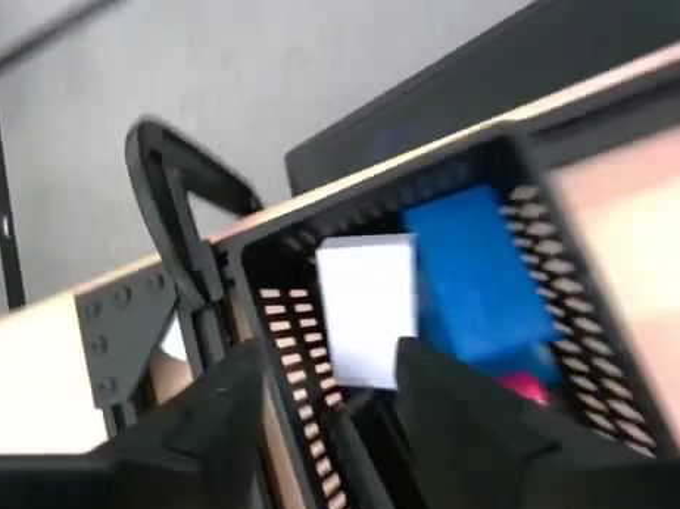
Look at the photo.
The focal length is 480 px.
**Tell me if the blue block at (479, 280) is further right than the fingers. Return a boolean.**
True

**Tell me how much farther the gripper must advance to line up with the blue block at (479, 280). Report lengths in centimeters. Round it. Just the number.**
6

